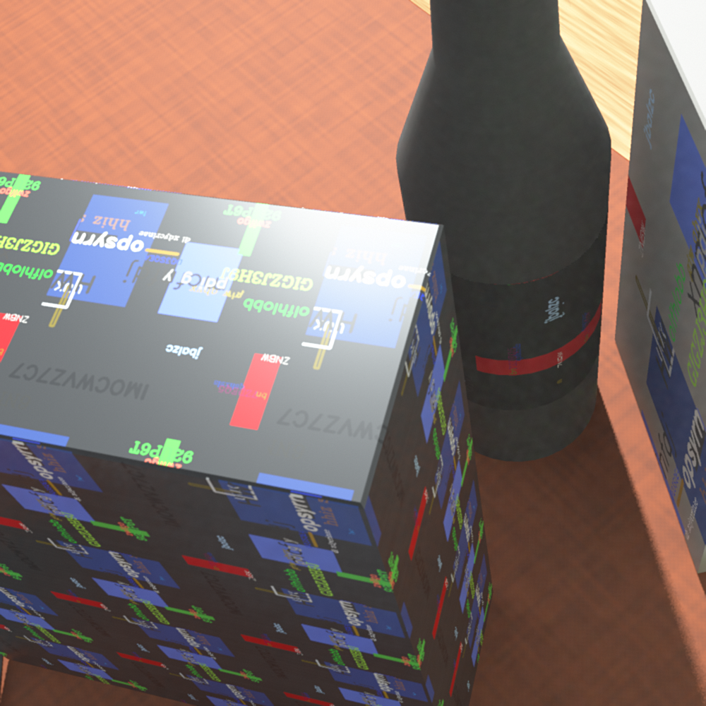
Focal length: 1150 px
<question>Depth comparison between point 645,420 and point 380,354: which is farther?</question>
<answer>Point 645,420 is deeper.</answer>
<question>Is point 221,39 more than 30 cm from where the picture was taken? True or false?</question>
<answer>true</answer>
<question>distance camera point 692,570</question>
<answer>Roughly 39.2 cm.</answer>
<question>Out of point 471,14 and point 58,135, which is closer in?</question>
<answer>Point 471,14, it seems.</answer>
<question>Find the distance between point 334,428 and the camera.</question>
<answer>Maybe 20.2 cm.</answer>
